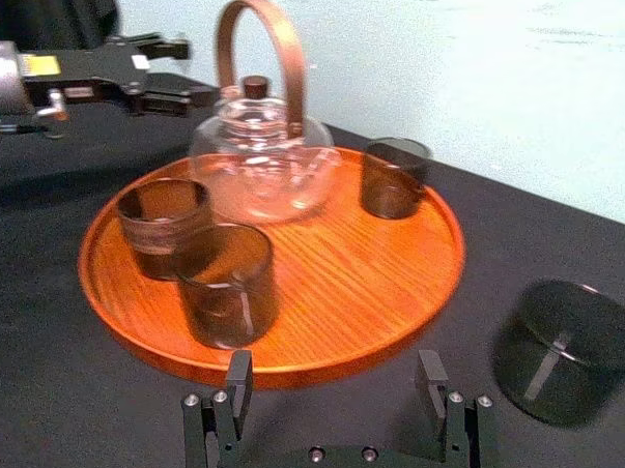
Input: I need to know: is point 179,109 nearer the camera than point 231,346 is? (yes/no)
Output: no
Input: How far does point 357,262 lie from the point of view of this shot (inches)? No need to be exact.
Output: 14
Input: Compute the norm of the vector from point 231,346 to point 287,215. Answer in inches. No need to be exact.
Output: 6
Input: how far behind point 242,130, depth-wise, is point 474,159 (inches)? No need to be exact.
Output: 6
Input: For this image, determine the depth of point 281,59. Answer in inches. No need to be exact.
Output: 13
